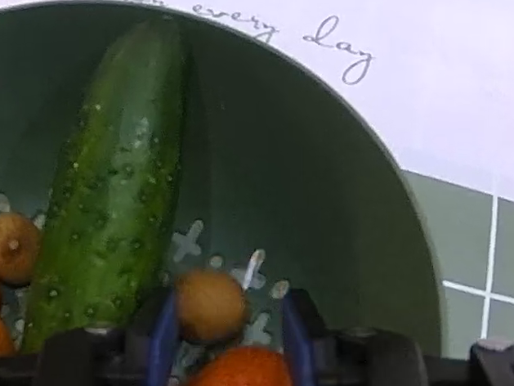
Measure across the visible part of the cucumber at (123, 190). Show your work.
Real span ≈ 3.6 cm
Edges: (55, 175), (176, 202)
Span in the image = √((176 - 55)² + (202 - 175)²) = 124 px
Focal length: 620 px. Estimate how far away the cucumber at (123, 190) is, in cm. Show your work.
Depth = focal length · real span / span in the image = 620 · 3.6 / 124 = 18.0 cm
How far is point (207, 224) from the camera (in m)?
0.230
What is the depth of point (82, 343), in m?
0.096
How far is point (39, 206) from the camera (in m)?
0.238
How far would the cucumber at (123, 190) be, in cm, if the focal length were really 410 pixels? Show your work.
Depth = focal length · real span / span in the image = 410 · 3.6 / 124 = 11.9 cm
